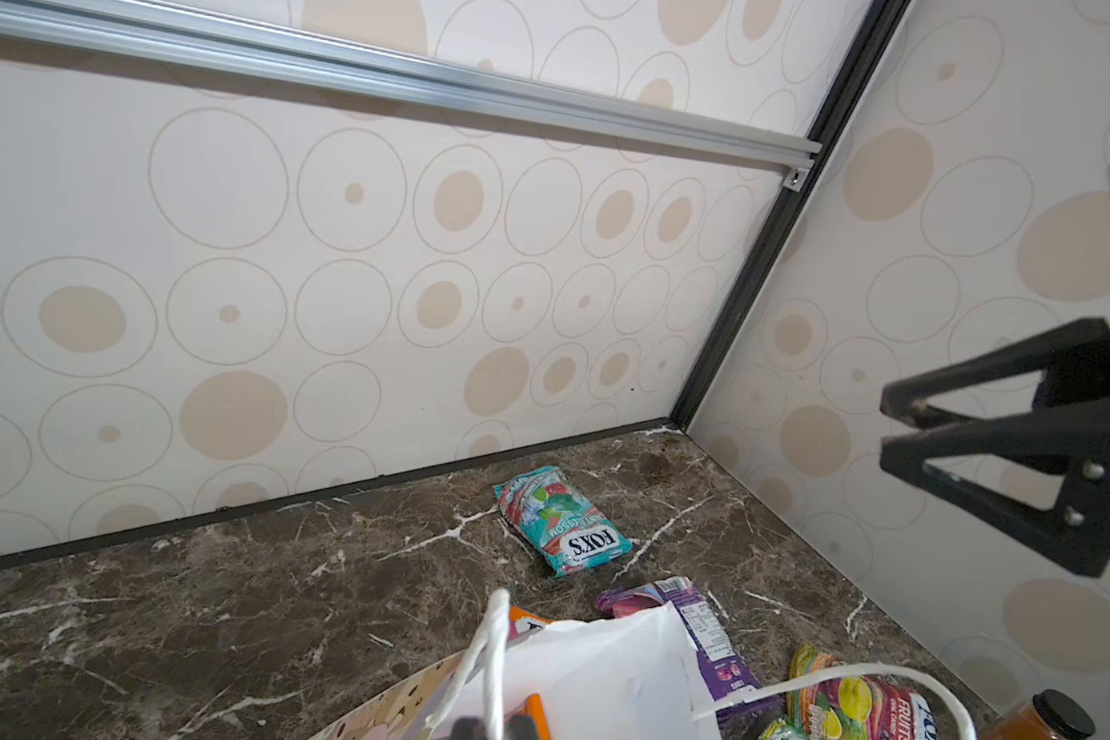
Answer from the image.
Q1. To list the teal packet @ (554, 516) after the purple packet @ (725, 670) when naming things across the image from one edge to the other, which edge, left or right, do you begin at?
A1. Right.

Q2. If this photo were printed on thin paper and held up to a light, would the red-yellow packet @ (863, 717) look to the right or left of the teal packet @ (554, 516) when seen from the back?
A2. Left.

